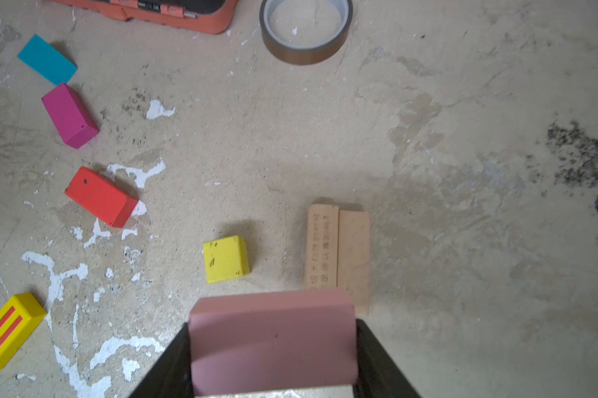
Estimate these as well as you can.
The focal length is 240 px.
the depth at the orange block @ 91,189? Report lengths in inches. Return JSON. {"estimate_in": 8.5}
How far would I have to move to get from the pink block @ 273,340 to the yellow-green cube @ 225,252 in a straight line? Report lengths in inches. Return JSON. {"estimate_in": 4.0}
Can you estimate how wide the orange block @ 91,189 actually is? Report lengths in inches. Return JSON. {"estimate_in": 1.2}
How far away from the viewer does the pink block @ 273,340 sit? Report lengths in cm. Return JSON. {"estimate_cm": 8.5}
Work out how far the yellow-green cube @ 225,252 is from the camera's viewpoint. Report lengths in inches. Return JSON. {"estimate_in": 7.0}
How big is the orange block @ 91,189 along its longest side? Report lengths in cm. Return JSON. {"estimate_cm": 6.3}
